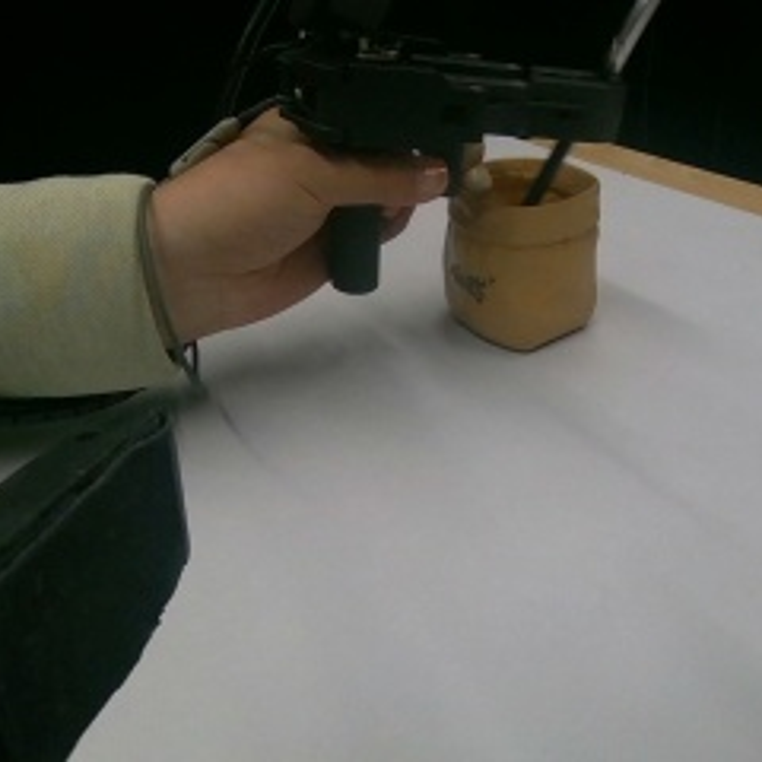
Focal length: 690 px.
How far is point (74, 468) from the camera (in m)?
0.07
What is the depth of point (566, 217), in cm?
31.7
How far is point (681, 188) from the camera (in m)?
0.58
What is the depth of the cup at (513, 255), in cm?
34.3
